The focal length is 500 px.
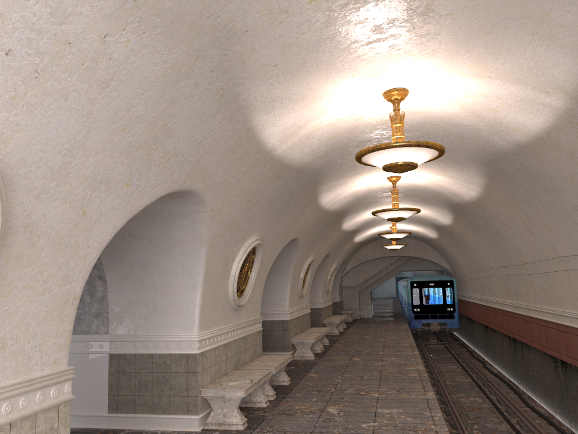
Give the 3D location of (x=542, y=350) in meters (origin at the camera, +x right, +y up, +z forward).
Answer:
(5.36, -2.83, 10.59)

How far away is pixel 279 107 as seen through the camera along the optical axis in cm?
529

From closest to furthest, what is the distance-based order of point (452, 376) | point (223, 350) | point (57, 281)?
point (57, 281) < point (223, 350) < point (452, 376)

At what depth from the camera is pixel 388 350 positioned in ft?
44.7

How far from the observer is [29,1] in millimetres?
2473

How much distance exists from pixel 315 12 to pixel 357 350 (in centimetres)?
1123

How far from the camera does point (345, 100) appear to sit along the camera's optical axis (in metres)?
5.82

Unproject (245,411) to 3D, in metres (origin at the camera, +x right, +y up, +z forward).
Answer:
(-0.64, -2.87, 7.41)

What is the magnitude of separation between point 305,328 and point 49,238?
1164 centimetres

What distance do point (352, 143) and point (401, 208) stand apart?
2823 mm

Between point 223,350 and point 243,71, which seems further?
point 223,350

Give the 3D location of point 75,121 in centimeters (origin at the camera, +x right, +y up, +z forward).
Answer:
(-139, 63, 327)

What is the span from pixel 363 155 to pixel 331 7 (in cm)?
201

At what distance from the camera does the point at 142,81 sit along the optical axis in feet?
11.6

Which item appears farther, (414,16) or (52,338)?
(414,16)

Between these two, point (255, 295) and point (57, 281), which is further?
point (255, 295)

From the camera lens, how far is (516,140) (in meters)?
6.53

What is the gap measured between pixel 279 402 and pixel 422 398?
2.27 meters

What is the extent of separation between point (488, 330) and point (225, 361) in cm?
1233

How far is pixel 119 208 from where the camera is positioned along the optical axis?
4246 mm

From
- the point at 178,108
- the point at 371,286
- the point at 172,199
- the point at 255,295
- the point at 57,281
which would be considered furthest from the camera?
the point at 371,286

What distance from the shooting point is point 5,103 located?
274 centimetres

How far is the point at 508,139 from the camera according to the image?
6616mm
